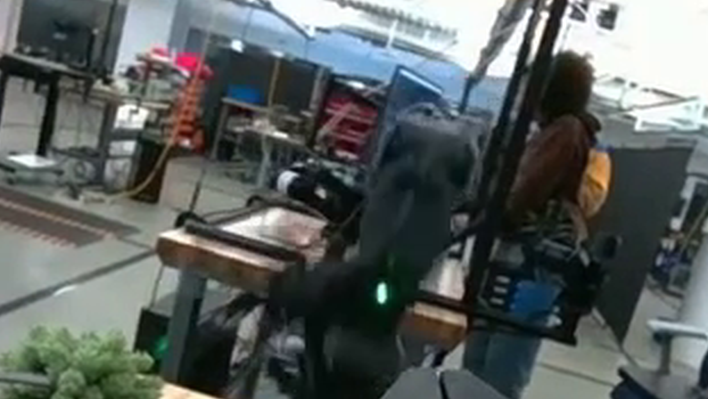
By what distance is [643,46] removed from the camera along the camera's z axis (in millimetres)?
4854

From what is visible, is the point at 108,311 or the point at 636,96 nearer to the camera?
the point at 108,311

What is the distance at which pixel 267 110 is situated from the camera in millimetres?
5236

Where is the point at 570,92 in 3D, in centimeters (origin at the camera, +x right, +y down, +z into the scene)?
(69.9, -34.2, 240.1)

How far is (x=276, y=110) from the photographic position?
5.238 meters

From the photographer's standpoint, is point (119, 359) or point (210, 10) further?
point (210, 10)

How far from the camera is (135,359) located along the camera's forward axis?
65.5cm

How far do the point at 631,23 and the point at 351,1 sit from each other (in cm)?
184.2

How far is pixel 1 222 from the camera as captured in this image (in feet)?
14.147

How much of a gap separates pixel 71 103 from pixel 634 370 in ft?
14.044

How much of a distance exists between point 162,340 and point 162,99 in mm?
3415

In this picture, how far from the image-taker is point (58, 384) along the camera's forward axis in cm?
59.6

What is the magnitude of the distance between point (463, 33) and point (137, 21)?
2.219 meters

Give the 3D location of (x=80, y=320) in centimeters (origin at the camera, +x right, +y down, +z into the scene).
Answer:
(-118.0, 52.5, 319.1)

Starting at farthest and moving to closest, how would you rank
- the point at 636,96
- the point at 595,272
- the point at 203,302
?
the point at 636,96 > the point at 203,302 > the point at 595,272

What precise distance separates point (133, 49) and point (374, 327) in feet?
16.566

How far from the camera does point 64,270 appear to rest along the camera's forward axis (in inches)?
149.13

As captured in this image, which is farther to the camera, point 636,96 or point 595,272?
point 636,96

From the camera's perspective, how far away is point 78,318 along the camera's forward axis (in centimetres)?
321.1

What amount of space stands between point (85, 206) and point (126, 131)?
614 mm

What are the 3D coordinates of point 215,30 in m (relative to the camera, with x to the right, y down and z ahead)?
(-0.943, -1.137, 5.218)

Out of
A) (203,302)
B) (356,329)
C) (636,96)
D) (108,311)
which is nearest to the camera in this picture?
(356,329)

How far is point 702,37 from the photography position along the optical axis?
4761 millimetres
